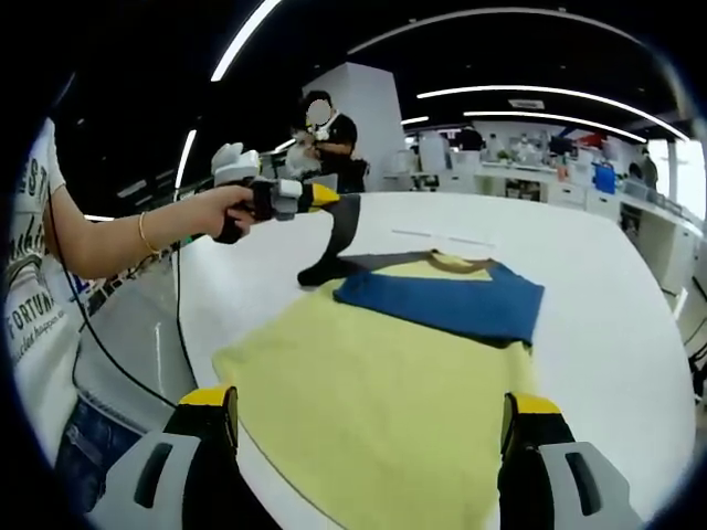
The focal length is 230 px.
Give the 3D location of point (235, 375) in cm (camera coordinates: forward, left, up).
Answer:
(25.2, 16.7, -11.8)

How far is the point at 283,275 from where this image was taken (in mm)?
503

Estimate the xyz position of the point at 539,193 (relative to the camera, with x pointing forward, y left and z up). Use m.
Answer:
(3.418, -3.404, 1.776)

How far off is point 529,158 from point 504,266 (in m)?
6.03

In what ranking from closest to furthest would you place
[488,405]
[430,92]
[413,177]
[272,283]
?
[488,405], [272,283], [413,177], [430,92]

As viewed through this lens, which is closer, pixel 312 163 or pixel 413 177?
pixel 312 163

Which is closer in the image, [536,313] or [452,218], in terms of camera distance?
[536,313]

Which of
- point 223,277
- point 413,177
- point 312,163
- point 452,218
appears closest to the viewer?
point 223,277

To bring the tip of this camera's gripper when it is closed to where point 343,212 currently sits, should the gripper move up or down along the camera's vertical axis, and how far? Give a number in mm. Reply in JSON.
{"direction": "up", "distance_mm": 162}

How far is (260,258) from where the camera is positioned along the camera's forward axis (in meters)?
0.64

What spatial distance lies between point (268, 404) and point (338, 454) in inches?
3.85

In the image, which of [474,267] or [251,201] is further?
[474,267]

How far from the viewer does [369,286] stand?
378 millimetres

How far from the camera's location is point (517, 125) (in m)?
3.98

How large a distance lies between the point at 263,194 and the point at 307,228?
1.966 feet

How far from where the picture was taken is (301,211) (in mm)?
310

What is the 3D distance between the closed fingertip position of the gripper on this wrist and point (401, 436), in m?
0.09

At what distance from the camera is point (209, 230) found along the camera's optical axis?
234 millimetres

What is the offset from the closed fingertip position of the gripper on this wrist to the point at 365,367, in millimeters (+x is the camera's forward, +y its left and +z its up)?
(117, 12, -35)

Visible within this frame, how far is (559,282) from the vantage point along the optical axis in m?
0.30

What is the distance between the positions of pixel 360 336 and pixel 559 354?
0.811 feet

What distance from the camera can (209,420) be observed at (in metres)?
0.06

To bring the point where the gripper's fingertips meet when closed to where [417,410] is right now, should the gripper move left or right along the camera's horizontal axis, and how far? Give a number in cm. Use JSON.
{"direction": "right", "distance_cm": 3.5}

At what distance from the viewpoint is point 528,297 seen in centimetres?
27.7

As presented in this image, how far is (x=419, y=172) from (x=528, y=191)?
116.31 inches

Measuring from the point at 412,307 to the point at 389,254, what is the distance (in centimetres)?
20.0

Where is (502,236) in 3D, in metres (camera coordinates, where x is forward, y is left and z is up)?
(0.492, -0.329, 0.115)
